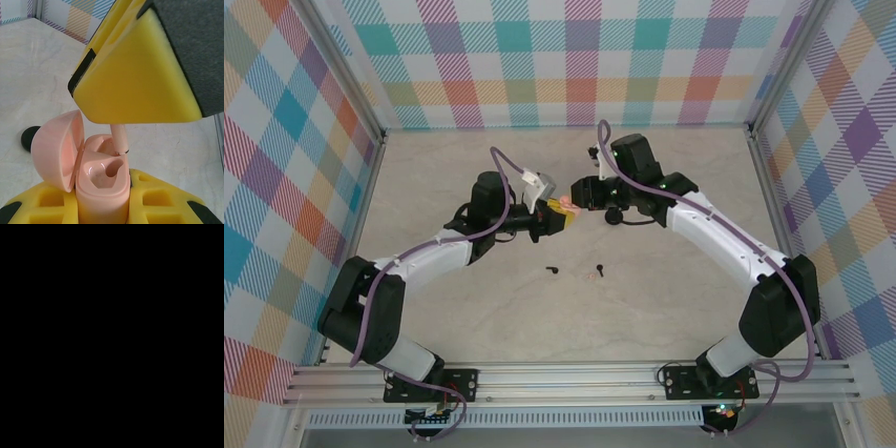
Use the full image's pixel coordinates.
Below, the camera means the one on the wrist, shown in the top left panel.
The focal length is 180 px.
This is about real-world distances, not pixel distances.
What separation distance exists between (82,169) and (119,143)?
20 millimetres

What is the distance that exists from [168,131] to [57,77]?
307 millimetres

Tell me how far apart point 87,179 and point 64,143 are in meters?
0.01

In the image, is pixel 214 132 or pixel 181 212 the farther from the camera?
pixel 214 132

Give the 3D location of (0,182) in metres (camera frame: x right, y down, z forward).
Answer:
(-0.154, 0.097, 0.242)

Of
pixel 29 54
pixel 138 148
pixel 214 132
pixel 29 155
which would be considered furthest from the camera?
pixel 214 132

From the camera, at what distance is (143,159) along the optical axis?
0.37 metres

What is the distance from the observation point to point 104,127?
390mm

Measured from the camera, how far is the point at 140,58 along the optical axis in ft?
0.16

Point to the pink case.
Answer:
(101,187)

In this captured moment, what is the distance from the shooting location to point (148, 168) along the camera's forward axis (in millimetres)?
357

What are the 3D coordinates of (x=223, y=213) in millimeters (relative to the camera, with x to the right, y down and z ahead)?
(207, 189, 348)

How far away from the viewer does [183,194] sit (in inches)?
2.54

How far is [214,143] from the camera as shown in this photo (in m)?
0.50

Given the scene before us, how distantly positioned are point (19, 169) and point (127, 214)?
251 mm

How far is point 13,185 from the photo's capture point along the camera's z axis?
0.24 metres

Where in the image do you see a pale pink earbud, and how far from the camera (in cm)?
(119,137), 7.8 cm

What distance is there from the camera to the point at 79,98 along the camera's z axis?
6.4cm
